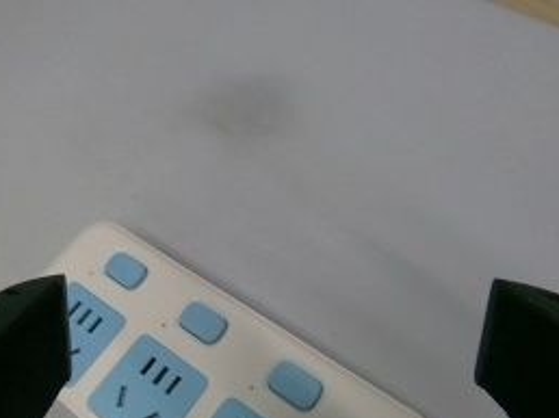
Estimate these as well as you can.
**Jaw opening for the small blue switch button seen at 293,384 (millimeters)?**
12 mm

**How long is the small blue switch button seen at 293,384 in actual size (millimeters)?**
18 mm

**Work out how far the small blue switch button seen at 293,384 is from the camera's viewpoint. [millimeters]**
162 mm

